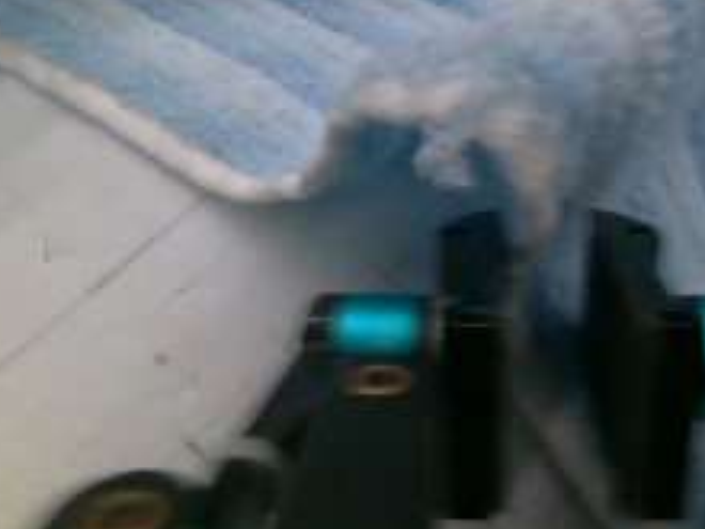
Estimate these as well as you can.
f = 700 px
Relative to the camera, pixel (684,209) sits at a depth of 98 millimetres.
Seen from the camera, pixel (52,363) lies at a depth of 116 millimetres.
The camera sees pixel (504,78) at a depth of 89 millimetres.
